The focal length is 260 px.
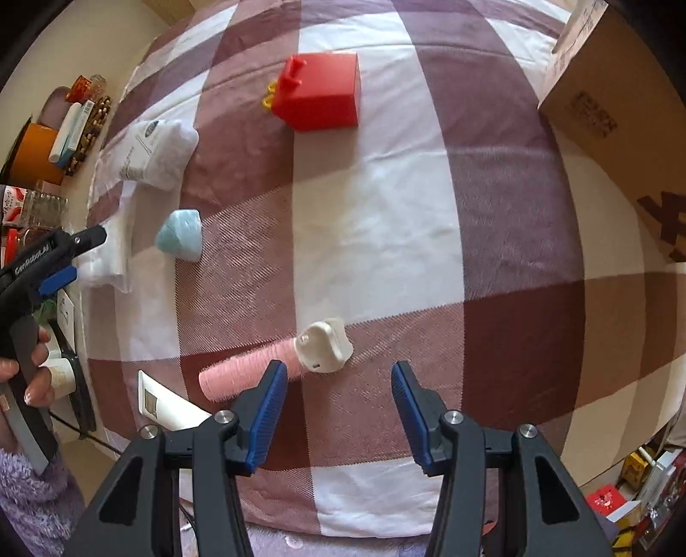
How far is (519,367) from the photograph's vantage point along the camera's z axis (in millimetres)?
140

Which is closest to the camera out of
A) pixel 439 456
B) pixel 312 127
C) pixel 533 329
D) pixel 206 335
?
pixel 439 456

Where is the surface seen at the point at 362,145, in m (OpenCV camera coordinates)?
(0.017, -0.102, 0.157)

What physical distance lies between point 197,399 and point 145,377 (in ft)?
0.201

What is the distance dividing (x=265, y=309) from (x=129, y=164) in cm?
18.2

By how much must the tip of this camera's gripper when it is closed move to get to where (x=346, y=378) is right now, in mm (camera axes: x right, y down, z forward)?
(4, 16, 32)

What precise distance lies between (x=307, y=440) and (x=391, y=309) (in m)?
0.109

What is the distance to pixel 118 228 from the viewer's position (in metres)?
0.178

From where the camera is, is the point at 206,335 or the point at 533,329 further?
the point at 206,335

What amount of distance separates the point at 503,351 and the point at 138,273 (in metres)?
0.304

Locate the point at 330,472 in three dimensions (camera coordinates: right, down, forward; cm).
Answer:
(-0.5, 13.1, 16.5)

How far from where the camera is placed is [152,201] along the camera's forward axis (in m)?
0.192

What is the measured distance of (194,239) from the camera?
170 millimetres

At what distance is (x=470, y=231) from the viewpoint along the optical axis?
0.478 ft

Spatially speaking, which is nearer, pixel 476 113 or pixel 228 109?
pixel 476 113

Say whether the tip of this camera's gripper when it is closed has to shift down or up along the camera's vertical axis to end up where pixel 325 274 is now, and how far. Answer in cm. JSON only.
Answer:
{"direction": "up", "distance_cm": 5.1}

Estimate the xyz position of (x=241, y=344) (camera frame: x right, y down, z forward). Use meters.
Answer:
(-0.067, 0.033, 0.174)

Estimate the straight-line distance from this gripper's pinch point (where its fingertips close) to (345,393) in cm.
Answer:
4.2

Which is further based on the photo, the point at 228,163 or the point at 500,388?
the point at 228,163

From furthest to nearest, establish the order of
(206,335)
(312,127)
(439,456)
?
(206,335)
(312,127)
(439,456)

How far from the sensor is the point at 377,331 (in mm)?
158

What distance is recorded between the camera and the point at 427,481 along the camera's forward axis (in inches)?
5.96

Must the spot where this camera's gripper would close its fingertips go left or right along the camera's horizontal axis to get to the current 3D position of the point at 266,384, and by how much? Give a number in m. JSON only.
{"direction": "left", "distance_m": 0.029}

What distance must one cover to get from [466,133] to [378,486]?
0.265m

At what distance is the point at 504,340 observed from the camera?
142mm

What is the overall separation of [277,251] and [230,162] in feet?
0.289

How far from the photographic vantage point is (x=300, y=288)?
166 mm
